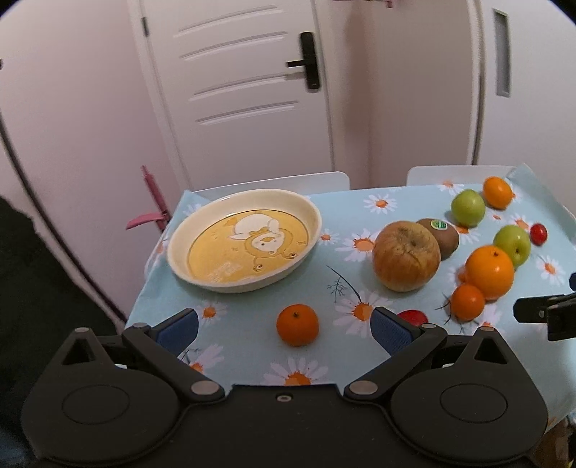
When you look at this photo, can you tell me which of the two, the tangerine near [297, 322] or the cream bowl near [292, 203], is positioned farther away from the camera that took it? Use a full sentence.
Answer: In terms of distance to the camera, between the tangerine near [297, 322] and the cream bowl near [292, 203] the larger belongs to the cream bowl.
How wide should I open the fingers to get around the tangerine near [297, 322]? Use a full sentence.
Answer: The physical width of the tangerine near [297, 322] comes out to 3.7 centimetres.
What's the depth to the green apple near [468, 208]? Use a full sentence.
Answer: The green apple near [468, 208] appears at a camera distance of 30.3 centimetres.
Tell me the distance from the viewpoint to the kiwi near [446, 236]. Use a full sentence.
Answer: Looking through the camera, the kiwi near [446, 236] is about 26.9 centimetres away.
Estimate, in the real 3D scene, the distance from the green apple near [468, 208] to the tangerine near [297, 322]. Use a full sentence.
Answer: The direct distance between the green apple near [468, 208] and the tangerine near [297, 322] works out to 28.0 centimetres.
